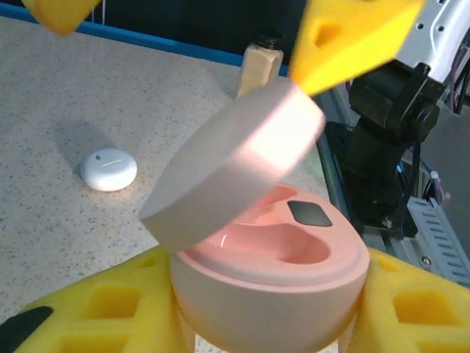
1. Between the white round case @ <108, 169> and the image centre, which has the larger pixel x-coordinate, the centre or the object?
The centre
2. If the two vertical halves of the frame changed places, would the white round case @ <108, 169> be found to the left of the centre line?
No
